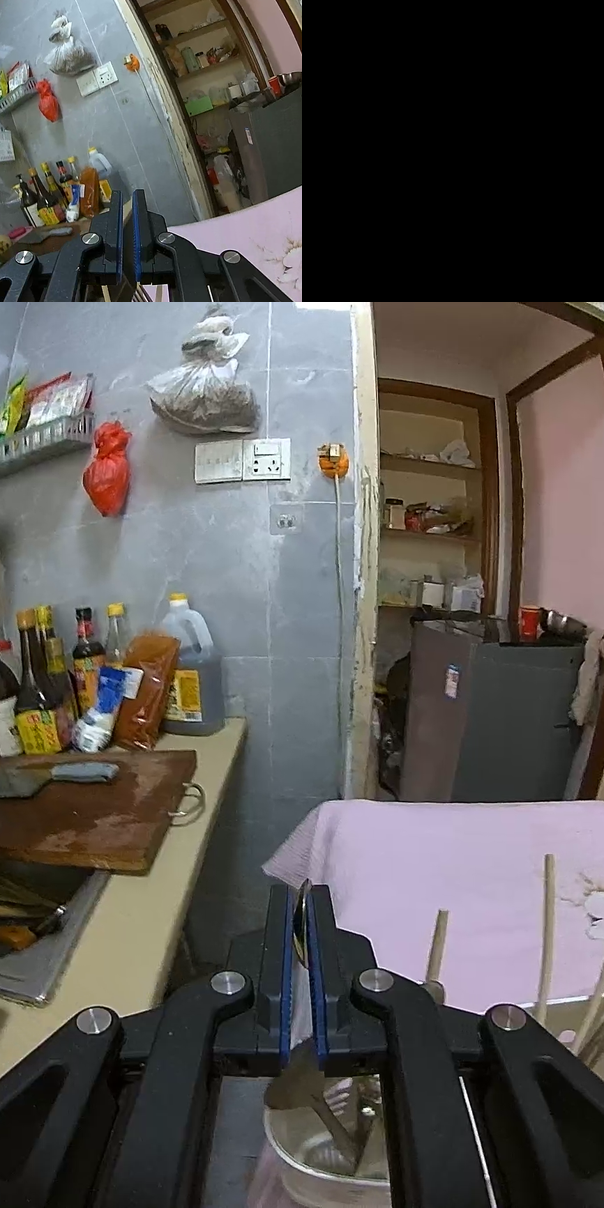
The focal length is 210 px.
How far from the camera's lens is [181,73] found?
6.380 feet

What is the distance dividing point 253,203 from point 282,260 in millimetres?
1445

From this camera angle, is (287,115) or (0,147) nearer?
(0,147)

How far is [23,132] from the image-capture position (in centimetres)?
95.2

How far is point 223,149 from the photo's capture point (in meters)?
1.893

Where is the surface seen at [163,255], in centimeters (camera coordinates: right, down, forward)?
(0.6, 4.2, 7.8)

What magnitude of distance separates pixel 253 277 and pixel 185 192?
2.674ft

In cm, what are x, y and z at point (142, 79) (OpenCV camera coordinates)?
(-2.6, -27.1, 78.7)

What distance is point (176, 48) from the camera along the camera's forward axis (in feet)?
6.370

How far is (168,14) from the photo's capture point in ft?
6.218

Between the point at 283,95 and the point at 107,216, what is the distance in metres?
1.267

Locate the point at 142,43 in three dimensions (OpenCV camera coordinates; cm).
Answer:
(-2.3, -41.7, 75.8)

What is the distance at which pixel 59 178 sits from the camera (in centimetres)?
94.1

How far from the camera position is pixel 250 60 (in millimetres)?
1740

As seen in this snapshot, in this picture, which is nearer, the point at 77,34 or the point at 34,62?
the point at 77,34

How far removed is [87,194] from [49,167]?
0.315m

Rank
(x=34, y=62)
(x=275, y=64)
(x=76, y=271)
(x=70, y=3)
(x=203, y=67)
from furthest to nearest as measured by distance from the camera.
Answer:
(x=203, y=67) → (x=275, y=64) → (x=34, y=62) → (x=70, y=3) → (x=76, y=271)

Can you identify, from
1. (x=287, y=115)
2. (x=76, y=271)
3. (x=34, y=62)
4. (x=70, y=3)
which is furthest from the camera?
(x=287, y=115)

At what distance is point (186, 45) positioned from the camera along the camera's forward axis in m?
1.951

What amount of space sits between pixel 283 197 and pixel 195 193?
0.443 m

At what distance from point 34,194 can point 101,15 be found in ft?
2.681

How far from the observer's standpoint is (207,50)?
6.297ft
